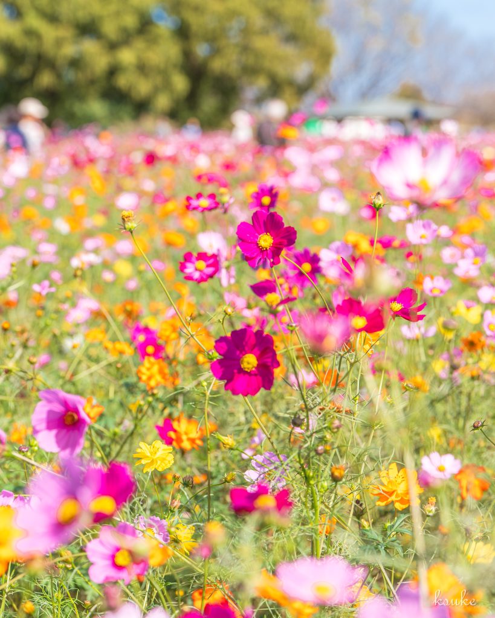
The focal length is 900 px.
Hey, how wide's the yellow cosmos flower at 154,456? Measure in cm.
Approximately 3.9cm.

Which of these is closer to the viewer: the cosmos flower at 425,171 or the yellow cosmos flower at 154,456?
The nearer one is the cosmos flower.

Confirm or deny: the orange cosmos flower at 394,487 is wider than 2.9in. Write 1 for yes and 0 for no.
0

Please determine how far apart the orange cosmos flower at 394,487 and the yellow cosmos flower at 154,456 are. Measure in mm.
My estimate is 239mm.

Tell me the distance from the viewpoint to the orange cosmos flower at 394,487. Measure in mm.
It's about 887mm away.

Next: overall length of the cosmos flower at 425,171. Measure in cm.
Best guess, 9.0cm.

